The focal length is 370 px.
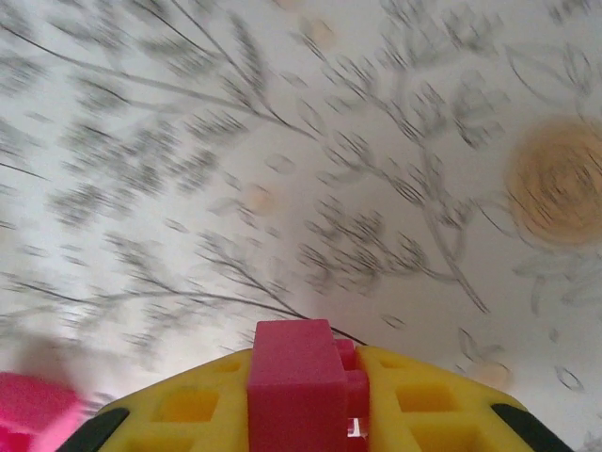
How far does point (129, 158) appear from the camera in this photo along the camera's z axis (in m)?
0.12

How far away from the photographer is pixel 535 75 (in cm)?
10.9

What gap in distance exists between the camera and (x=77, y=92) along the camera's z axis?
119 mm

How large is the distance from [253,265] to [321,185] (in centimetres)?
3.4

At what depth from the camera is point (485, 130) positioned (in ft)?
0.36

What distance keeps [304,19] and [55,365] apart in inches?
5.61

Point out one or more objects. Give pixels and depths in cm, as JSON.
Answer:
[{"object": "pink lego", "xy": [293, 378], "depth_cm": 7.2}]

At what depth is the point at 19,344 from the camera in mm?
127

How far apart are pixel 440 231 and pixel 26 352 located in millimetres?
146

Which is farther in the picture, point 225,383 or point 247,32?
point 247,32

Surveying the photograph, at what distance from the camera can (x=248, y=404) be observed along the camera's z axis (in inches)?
2.69

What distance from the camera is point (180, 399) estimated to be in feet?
0.23

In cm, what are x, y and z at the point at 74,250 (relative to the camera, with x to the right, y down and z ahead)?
(-7.7, 0.8, 12.3)

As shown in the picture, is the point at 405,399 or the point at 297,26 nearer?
the point at 405,399

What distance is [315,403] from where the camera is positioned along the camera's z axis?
0.232 ft

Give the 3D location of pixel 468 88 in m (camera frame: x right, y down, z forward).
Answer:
(0.050, -0.042, 0.111)

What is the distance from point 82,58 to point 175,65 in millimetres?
31
